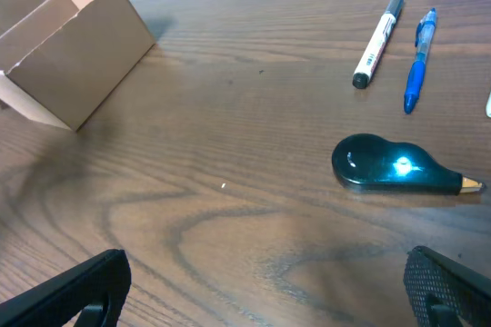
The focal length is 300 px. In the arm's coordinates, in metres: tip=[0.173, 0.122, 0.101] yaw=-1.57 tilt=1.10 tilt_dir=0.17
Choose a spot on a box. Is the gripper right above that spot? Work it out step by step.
Box: pixel (55, 64)
Spot straight below the gripper: (322, 324)
Gap right in the picture ~ -0.275 m
Gap up in the picture ~ 0.275 m
Picture right, in the arm's axes = (cos(yaw), sin(yaw)) = (cos(-1.57), sin(-1.57)) = (0.001, -1.000)
Picture up, in the arm's axes = (-sin(yaw), cos(yaw)) = (1.000, 0.001)
Move = gap right * picture right + gap up * picture up = -0.275 * (0.001, -1.000) + 0.275 * (1.000, 0.001) = (0.275, 0.275) m
New position = tip + move = (0.173, 0.122) + (0.275, 0.275) = (0.448, 0.397) m
Distance to move = sqrt(0.275**2 + 0.275**2) = 0.389 m
Lined up (within 0.02 m)? 0.389 >= 0.02, so no
